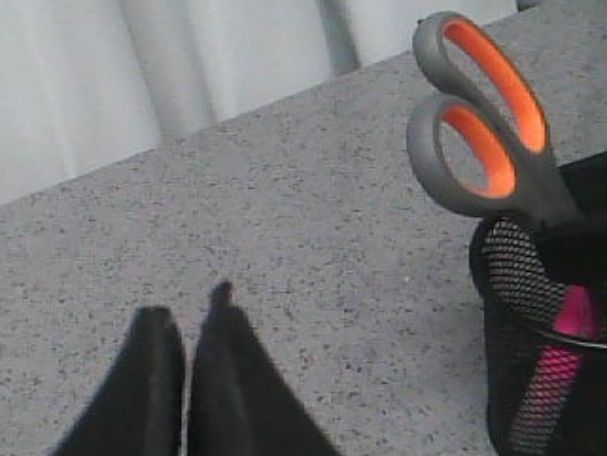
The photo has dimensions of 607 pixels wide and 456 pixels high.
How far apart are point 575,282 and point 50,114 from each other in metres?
0.35

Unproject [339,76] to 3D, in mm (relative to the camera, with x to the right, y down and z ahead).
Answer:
(26, -108, 668)

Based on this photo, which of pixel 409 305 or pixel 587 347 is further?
pixel 409 305

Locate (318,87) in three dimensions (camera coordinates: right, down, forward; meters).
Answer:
(0.011, -0.099, 0.661)

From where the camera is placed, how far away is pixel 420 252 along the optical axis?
52.1cm

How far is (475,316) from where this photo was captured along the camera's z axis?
482mm

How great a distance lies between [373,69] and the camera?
26.40 inches

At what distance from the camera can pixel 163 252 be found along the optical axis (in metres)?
0.54

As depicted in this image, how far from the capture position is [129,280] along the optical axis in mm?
529

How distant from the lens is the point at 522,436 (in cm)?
40.0

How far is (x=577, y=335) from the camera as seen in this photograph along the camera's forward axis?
35.8 centimetres

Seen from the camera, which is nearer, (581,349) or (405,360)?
(581,349)

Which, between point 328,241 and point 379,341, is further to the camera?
point 328,241

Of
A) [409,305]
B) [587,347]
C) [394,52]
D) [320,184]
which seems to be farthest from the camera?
[394,52]

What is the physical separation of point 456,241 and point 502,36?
22.1cm

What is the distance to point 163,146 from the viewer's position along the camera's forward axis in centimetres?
62.9

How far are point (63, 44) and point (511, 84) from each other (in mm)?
297

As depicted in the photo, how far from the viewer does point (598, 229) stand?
12.74 inches

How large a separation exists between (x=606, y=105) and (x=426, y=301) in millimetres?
202

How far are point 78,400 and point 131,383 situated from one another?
39.5 centimetres

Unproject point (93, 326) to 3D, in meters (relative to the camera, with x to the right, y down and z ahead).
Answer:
(-0.113, 0.053, 0.505)

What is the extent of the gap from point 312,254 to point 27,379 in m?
0.17

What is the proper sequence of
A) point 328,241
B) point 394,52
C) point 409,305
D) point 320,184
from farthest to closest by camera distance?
1. point 394,52
2. point 320,184
3. point 328,241
4. point 409,305
